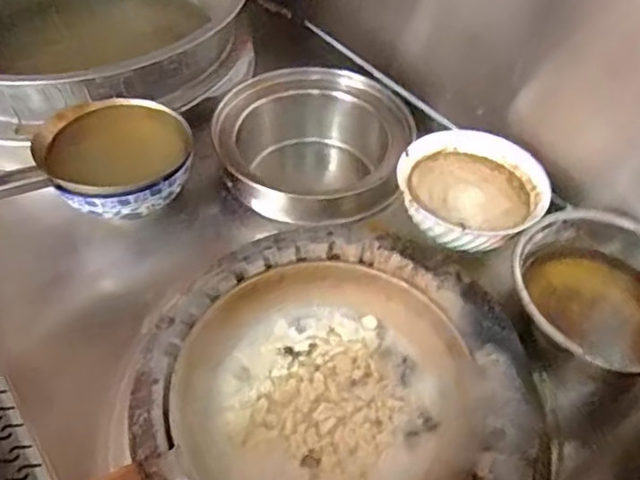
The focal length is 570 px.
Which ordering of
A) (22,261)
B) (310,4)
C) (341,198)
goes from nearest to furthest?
(341,198) → (22,261) → (310,4)

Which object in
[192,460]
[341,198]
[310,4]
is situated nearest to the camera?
[192,460]

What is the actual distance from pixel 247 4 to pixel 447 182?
58.9 cm

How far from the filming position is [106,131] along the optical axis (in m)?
0.811

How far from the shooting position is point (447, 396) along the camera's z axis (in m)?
0.622

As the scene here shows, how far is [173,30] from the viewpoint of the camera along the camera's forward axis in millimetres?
1327

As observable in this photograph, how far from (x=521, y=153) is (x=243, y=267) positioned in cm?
43.0

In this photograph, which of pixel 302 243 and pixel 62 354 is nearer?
pixel 302 243

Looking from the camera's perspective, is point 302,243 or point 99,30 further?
point 99,30

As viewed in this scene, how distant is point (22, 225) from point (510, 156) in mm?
752

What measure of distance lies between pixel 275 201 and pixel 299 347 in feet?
0.753

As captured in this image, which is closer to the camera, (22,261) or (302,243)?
(302,243)

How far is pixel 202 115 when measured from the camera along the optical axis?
957 millimetres

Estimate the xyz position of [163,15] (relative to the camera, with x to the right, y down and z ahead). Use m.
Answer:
(-0.354, -0.509, 1.283)

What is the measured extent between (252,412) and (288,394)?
4.4 cm

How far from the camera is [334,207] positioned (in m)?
0.790

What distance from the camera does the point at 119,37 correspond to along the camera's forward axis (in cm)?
131.2

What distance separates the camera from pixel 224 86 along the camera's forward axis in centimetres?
99.8

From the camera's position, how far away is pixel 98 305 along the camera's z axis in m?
0.884

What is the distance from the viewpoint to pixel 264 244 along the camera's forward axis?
2.232 ft

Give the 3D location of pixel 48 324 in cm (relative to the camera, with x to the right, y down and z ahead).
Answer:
(-42.5, 13.3, 88.8)

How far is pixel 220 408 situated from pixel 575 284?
0.482 m

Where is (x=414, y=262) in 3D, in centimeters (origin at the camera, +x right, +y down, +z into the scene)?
(10.9, 2.6, 65.3)
